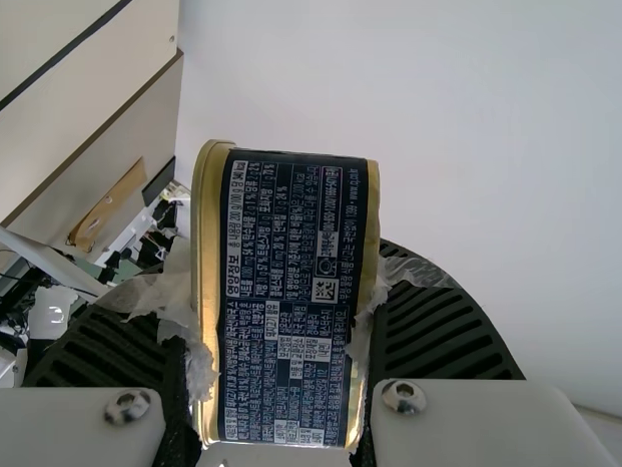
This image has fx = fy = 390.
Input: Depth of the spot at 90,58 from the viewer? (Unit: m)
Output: Around 0.659 m.
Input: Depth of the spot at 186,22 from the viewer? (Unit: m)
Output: Around 0.807 m.
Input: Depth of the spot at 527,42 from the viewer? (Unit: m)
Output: Around 0.492 m.
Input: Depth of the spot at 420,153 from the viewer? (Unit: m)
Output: Around 0.745 m.
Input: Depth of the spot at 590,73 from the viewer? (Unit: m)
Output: Around 0.482 m.
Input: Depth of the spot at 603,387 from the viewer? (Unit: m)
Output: Around 1.048 m.
